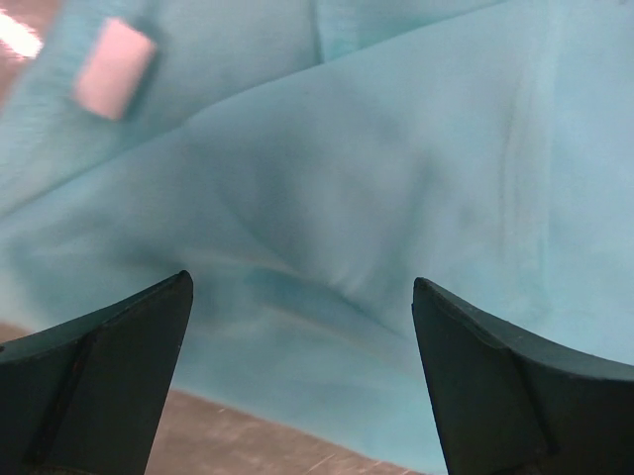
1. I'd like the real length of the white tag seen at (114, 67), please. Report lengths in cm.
Approximately 2.9 centimeters.
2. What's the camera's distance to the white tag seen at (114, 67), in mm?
Depth: 120 millimeters.
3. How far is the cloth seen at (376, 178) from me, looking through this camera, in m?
It's 0.160 meters away.
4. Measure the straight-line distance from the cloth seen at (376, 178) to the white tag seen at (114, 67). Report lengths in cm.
Roughly 10.1 centimeters in a straight line.
